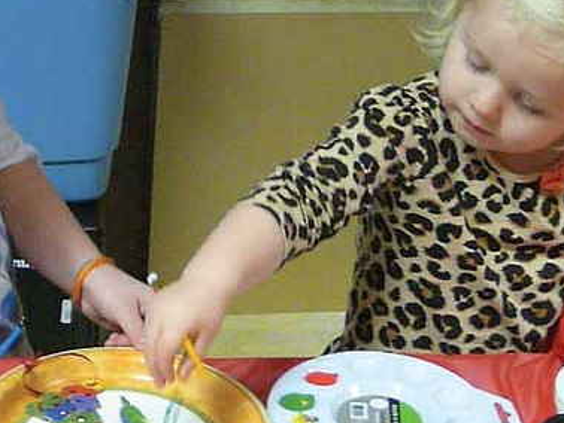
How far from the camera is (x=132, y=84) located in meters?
2.34

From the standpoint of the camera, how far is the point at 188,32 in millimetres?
2237

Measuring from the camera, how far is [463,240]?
132 centimetres

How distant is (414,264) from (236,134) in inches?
41.5

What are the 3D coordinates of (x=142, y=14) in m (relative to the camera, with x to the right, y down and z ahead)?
(-0.25, -0.36, 2.27)

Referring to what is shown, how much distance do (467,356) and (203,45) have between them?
1.20 m

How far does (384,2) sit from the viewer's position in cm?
231

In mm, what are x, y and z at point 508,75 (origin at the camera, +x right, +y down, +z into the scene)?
(208, -126, 1186)

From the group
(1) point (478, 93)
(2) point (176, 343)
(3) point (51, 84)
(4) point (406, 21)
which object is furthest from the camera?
(4) point (406, 21)

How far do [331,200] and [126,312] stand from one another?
23 centimetres

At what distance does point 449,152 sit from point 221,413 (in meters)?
0.40

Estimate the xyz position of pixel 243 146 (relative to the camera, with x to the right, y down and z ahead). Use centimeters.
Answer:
(-7, -12, 237)

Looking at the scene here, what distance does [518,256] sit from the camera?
1.33 m

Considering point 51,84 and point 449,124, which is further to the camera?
point 51,84

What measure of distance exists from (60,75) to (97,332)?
1.27 feet

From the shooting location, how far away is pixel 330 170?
1.24 m

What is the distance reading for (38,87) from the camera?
6.11ft

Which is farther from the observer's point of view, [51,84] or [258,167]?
[258,167]

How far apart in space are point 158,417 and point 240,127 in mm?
1331

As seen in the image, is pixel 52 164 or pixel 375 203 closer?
pixel 375 203

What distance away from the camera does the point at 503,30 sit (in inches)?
45.9

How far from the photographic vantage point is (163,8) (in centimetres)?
220

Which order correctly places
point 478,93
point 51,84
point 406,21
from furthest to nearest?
1. point 406,21
2. point 51,84
3. point 478,93
